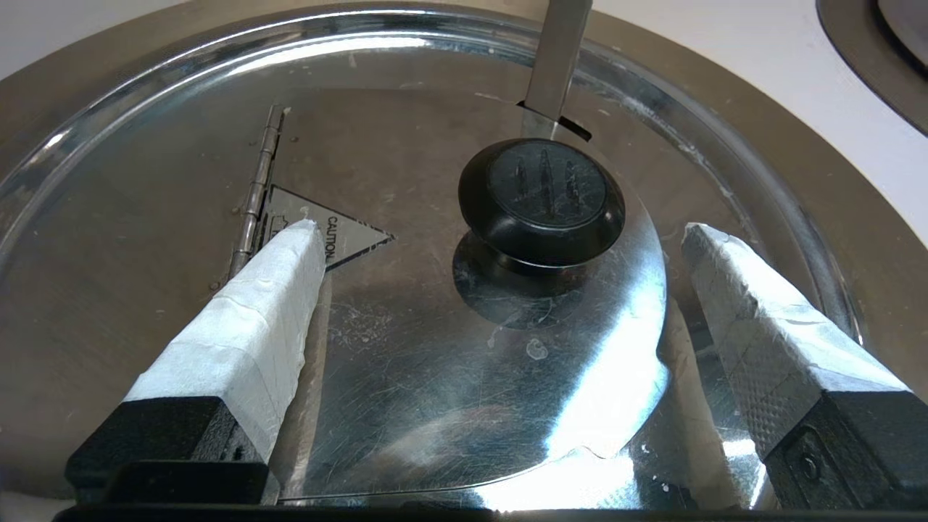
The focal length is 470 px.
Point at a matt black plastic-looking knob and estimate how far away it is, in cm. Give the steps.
Position in the image: (539, 196)
Edges: (460, 204), (623, 204)
Size in pixels = 623 - 460 = 163 px
Actual size ≈ 4.5 cm
Depth = focal length × actual size / size in pixels = 470 × 4.5 / 163 = 13.0 cm
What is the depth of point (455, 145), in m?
0.177
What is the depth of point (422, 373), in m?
0.124
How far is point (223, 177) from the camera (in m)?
0.160
